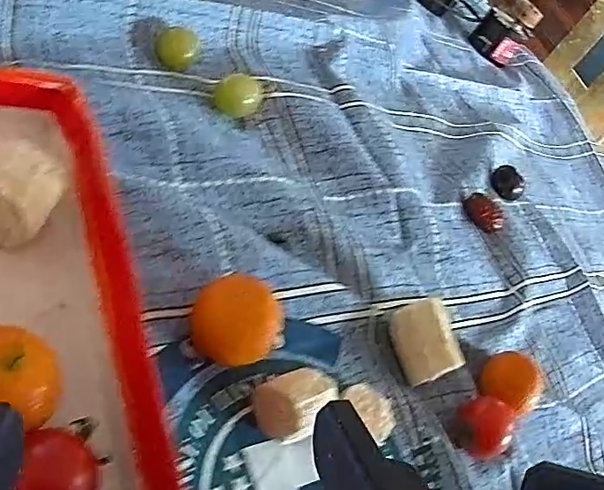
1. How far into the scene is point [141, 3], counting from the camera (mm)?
289
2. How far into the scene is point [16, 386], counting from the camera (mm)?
138
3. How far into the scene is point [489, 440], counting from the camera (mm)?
245
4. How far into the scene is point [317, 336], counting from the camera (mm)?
248
